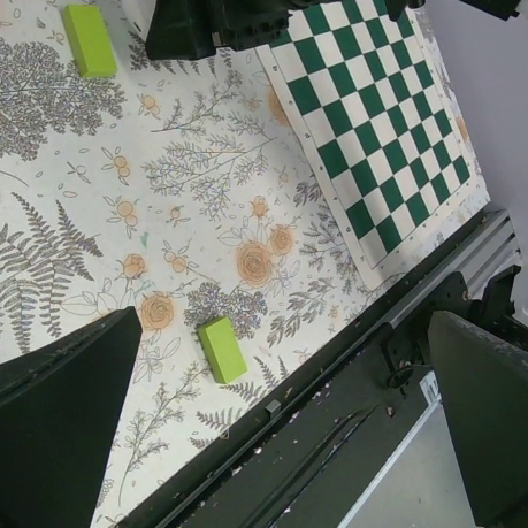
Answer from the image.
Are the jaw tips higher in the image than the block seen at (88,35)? No.
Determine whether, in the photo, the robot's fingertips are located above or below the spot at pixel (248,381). The robot's fingertips appear above the spot at pixel (248,381) in the photo.
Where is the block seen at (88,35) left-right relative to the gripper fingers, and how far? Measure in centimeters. Best guess: 14.6 centimeters left.
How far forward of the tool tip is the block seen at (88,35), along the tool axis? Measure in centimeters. It's 27.7 centimeters.
